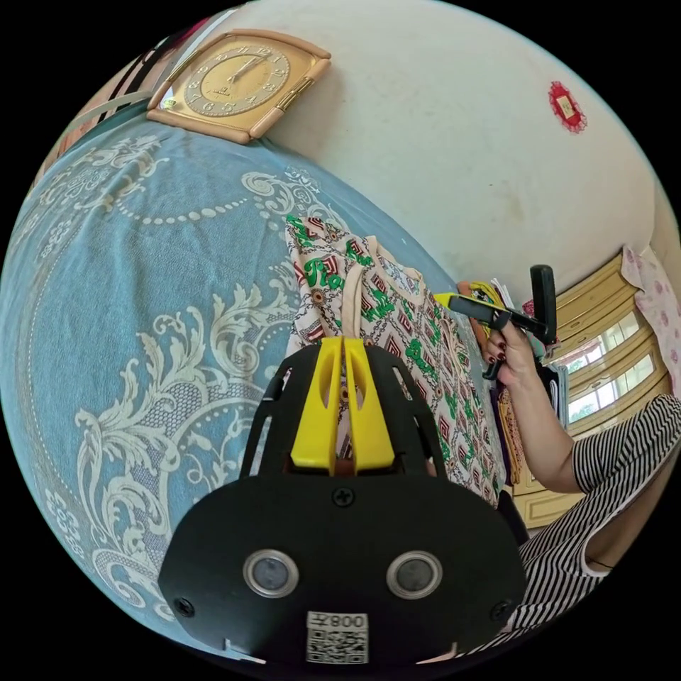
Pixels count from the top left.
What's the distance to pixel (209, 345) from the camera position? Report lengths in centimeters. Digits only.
17.5
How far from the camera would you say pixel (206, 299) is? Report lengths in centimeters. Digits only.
18.8
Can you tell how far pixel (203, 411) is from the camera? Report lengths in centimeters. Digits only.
14.9
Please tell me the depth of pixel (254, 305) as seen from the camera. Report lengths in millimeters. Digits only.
226
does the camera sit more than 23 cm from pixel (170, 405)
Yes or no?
no
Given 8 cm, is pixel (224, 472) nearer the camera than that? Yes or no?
no
